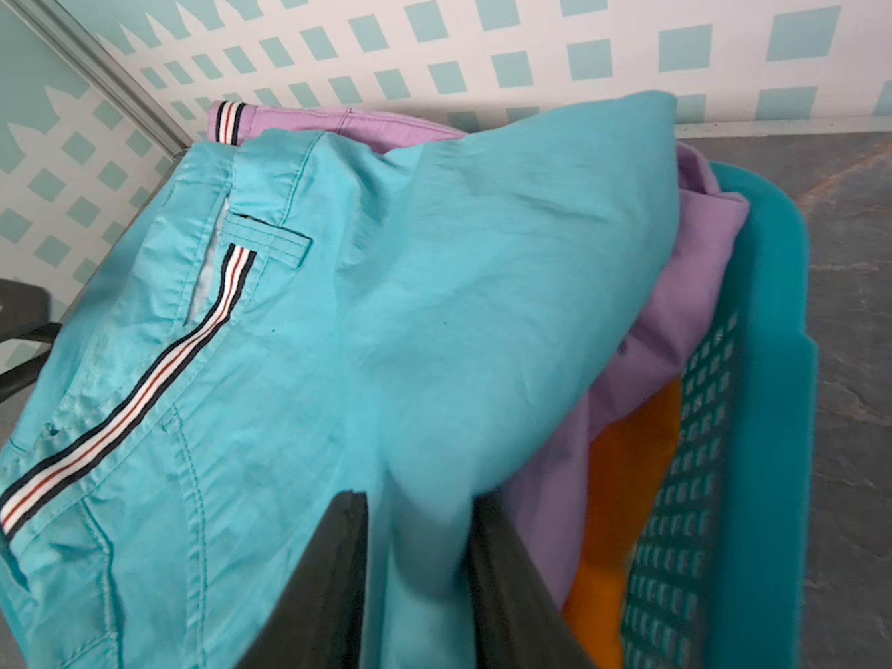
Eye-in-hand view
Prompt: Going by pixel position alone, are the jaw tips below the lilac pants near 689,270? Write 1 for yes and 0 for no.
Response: 1

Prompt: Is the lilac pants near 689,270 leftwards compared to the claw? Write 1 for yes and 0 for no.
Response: 0

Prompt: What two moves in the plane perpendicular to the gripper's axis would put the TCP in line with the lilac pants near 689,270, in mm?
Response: Right by 91 mm / up by 22 mm

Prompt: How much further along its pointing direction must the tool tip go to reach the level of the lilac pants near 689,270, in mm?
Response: About 73 mm

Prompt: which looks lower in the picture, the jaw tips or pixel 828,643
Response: Pixel 828,643

